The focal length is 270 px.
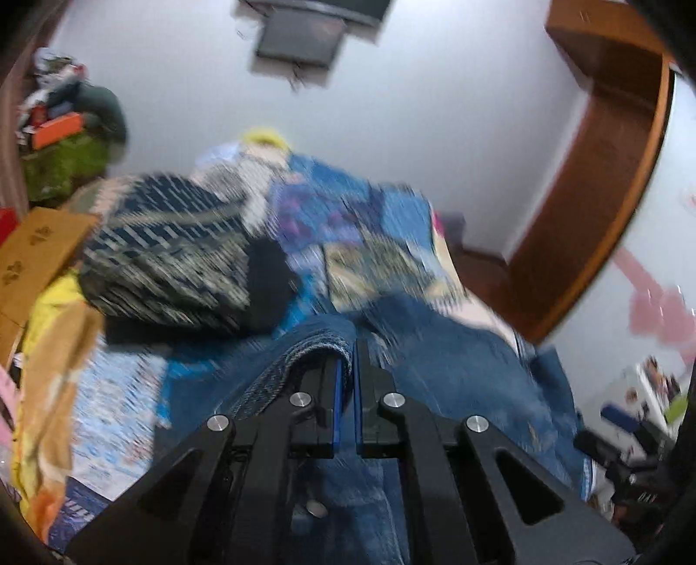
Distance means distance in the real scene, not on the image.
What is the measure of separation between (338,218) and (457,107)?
4.393 ft

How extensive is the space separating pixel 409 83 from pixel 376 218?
1.017m

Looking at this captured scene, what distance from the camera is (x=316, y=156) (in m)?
1.348

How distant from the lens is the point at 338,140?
1.308 m

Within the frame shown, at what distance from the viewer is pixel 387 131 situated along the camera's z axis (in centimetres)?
131.0

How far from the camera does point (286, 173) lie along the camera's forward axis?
0.624 m

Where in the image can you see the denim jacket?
(319, 330)

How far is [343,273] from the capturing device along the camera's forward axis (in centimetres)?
40.2

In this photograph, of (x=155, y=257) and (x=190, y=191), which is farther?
(x=190, y=191)

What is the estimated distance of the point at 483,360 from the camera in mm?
321

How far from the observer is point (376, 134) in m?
1.313

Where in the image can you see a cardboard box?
[39, 252]

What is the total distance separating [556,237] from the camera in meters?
1.592

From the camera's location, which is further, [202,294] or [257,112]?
[257,112]

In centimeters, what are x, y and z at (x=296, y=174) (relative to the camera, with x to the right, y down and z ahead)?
(-13.5, -27.3, 63.9)

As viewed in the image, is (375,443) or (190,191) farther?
(190,191)

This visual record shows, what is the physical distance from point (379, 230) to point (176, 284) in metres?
0.550

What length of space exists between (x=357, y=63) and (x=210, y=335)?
139.2 cm

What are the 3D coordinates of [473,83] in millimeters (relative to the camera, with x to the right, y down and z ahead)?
(737, -1165, 1132)
